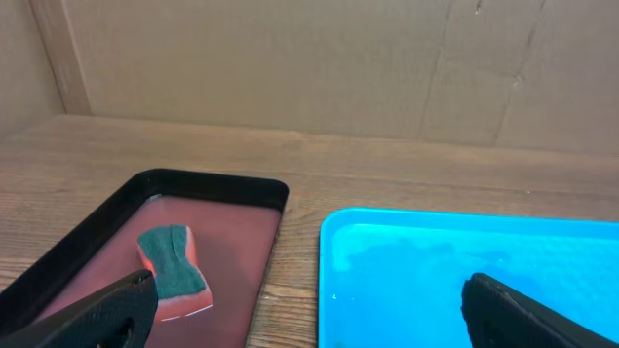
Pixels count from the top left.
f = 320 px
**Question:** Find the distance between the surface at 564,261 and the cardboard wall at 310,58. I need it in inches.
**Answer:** 18.2

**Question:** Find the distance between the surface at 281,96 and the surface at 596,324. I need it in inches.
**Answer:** 20.5

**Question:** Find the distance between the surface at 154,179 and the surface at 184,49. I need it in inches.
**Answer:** 11.5

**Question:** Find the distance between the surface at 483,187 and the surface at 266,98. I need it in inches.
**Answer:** 15.7

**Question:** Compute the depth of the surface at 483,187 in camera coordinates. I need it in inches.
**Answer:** 18.4

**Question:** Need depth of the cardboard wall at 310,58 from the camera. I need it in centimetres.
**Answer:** 55.6

